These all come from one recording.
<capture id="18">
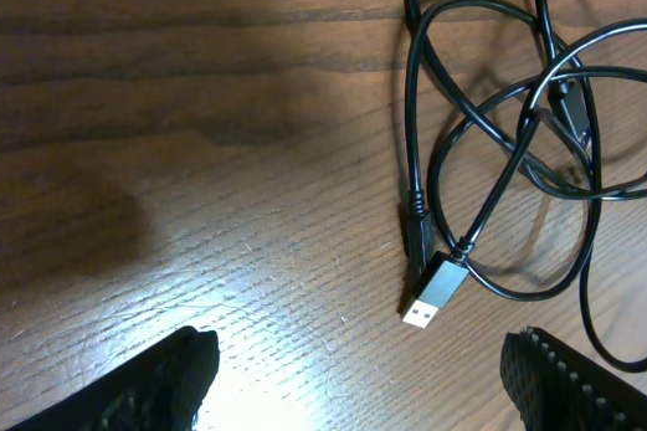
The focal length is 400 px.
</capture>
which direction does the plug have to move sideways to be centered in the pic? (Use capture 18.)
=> left
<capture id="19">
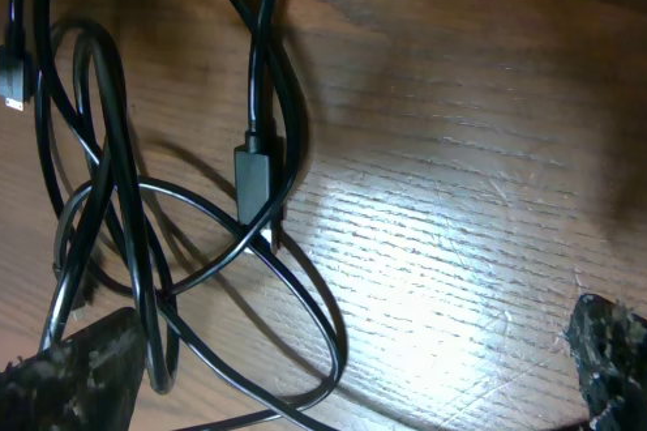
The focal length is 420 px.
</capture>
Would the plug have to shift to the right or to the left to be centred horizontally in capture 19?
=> right
